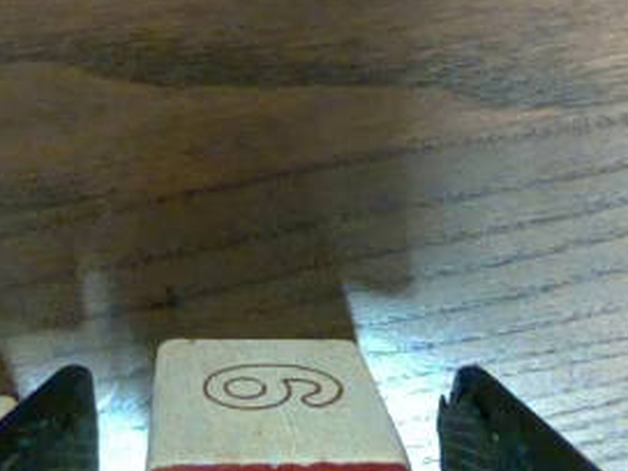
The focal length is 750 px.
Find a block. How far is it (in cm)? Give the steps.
Pixel: (275, 458)
Opposite edges: (151, 450), (402, 450)
Size in pixels = 402 - 151 = 251 px
Real size: about 2.8 cm
Distance = focal length * real size / size in pixels = 750 * 2.8 / 251 = 8.4 cm
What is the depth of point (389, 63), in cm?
10.3
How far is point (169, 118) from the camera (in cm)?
10.2
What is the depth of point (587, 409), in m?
0.117
